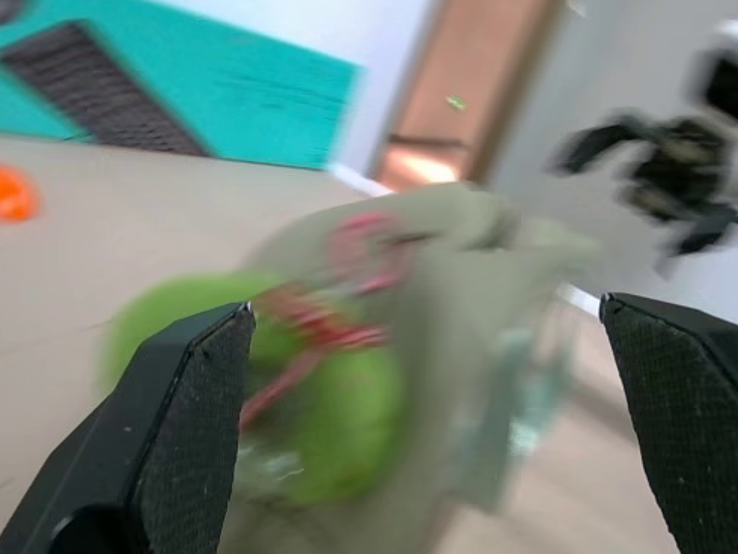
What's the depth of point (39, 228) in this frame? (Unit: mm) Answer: Approximately 444 mm.
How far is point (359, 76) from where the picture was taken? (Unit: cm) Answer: Approximately 88.6 cm.
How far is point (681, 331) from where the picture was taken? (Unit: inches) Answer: Approximately 3.1 in.
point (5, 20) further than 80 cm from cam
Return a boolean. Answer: False
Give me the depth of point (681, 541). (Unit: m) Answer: Approximately 0.076 m.
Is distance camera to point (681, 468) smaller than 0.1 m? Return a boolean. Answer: True
